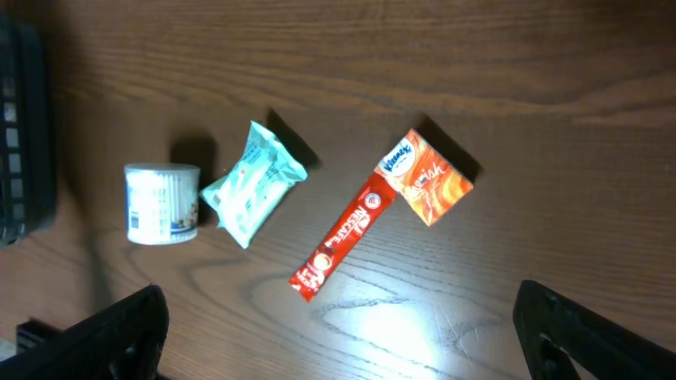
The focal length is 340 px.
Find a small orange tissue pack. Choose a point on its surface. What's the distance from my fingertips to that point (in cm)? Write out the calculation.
Where the fingertips would meet: at (334, 314), depth: about 9.5 cm
Small orange tissue pack: at (418, 173), depth: about 29.5 cm
Ahead = object depth - fingertip depth = 29.5 - 9.5 = 20.0 cm
Right of the fingertips: about 7.2 cm
Down from the fingertips: about -4.8 cm
Distance = sqrt(ahead^2 + right^2 + down^2) = sqrt(20.0^2 + 7.2^2 + (-4.8)^2) = 21.8 cm
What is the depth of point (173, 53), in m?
0.43
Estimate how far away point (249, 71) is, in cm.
39.0
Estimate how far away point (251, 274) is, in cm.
40.9
